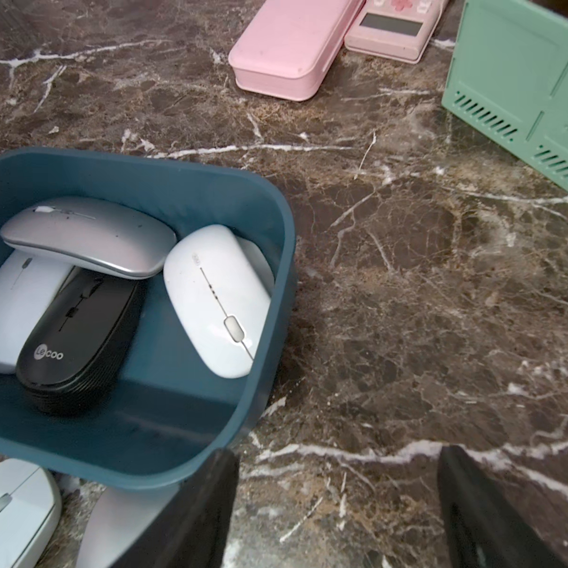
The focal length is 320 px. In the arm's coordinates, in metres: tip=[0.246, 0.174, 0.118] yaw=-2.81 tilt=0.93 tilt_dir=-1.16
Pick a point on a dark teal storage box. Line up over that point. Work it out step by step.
Dark teal storage box: pixel (176, 412)
Where the gripper would land: (352, 460)
Offset right in the image ≈ -0.116 m
Offset up in the image ≈ 0.024 m
Image right, in the arm's axes = (cos(yaw), sin(yaw)) = (cos(-2.81), sin(-2.81)) = (-0.946, -0.326)
Image up, in the arm's axes = (-sin(yaw), cos(yaw)) = (0.326, -0.946)
Move = offset right × image right + offset up × image up = -0.116 × (-0.946, -0.326) + 0.024 × (0.326, -0.946) = (0.118, 0.015) m
Target = tip + move = (0.246, 0.174) + (0.118, 0.015) = (0.364, 0.189) m
Distance to move = √(0.118² + 0.015²) = 0.119 m
Already lined up (within 0.02 m)? 0.119 ≥ 0.02, so no
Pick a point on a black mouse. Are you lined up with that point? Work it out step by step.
Black mouse: pixel (75, 348)
Where the gripper would land: (352, 460)
Offset right in the image ≈ -0.173 m
Offset up in the image ≈ 0.057 m
Image right, in the arm's axes = (cos(yaw), sin(yaw)) = (cos(-2.81), sin(-2.81)) = (-0.946, -0.326)
Image up, in the arm's axes = (-sin(yaw), cos(yaw)) = (0.326, -0.946)
Move = offset right × image right + offset up × image up = -0.173 × (-0.946, -0.326) + 0.057 × (0.326, -0.946) = (0.182, 0.002) m
Target = tip + move = (0.246, 0.174) + (0.182, 0.002) = (0.428, 0.176) m
Distance to move = √(0.182² + 0.002²) = 0.182 m
Lined up (within 0.02 m)? 0.182 ≥ 0.02, so no
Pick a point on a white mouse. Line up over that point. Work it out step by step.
White mouse: pixel (217, 292)
Where the gripper would land: (352, 460)
Offset right in the image ≈ -0.084 m
Offset up in the image ≈ 0.089 m
Image right, in the arm's axes = (cos(yaw), sin(yaw)) = (cos(-2.81), sin(-2.81)) = (-0.946, -0.326)
Image up, in the arm's axes = (-sin(yaw), cos(yaw)) = (0.326, -0.946)
Move = offset right × image right + offset up × image up = -0.084 × (-0.946, -0.326) + 0.089 × (0.326, -0.946) = (0.108, -0.057) m
Target = tip + move = (0.246, 0.174) + (0.108, -0.057) = (0.354, 0.117) m
Distance to move = √(0.108² + (-0.057)²) = 0.122 m
Already lined up (within 0.02 m)? 0.122 ≥ 0.02, so no
